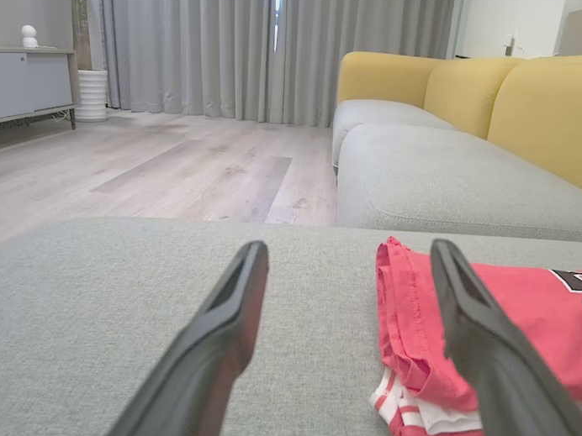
what depth is the spot at [381, 49] at
1) 99 cm
2) 53 cm
3) 184 cm
4) 345 cm
4) 345 cm
Do you think the spot at [232, 178] or the spot at [145, 139] is closer to the camera?
1) the spot at [232, 178]
2) the spot at [145, 139]
1) the spot at [232, 178]
Depth ordering question: the spot at [560, 48] in front of the spot at [24, 19] relative to the camera?
1) Yes
2) No
1) Yes
Pick the farther one: the spot at [405, 281] or the spot at [323, 415].
1) the spot at [323, 415]
2) the spot at [405, 281]
2) the spot at [405, 281]
Measure the straight-line distance from the spot at [145, 139] to the spot at [232, 178].
1) 61 cm
2) 102 cm
3) 37 cm
4) 22 cm
2) 102 cm
I'm wondering how far the spot at [405, 281] is from the spot at [323, 415].
1) 25 cm
2) 10 cm
3) 16 cm
4) 38 cm
2) 10 cm
